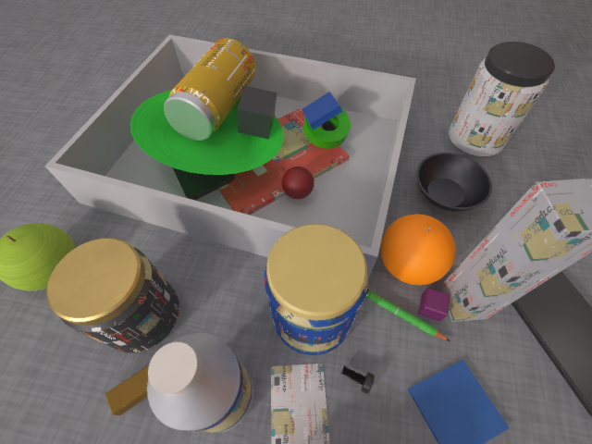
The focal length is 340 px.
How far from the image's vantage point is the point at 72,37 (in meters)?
0.695

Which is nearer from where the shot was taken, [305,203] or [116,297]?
[116,297]

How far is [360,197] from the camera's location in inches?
18.29

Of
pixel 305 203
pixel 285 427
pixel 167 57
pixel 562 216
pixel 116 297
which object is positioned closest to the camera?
pixel 562 216

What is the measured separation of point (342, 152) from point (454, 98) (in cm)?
24.3

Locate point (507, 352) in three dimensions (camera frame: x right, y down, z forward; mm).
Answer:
(222, 138, 357)

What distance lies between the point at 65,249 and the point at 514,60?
569 mm

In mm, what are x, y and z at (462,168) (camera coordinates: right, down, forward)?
(231, -74, 470)

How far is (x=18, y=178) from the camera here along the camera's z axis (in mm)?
494

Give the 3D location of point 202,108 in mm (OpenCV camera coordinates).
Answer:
(-112, -136, 406)

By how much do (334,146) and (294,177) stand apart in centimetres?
10.4

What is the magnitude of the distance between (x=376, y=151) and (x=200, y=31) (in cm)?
46.8

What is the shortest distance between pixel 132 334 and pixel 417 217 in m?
0.308

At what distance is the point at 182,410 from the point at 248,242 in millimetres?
206

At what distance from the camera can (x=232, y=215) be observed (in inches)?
14.33

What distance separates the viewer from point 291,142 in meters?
0.509

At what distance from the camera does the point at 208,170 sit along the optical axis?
0.405 m

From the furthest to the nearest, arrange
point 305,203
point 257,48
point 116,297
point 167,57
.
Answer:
point 257,48 > point 167,57 > point 305,203 > point 116,297

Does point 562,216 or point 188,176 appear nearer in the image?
point 562,216

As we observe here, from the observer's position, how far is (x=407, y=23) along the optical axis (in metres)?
0.709

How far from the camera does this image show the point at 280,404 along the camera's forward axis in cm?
33.3

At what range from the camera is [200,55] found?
563 mm

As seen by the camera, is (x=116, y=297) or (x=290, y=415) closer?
(x=116, y=297)
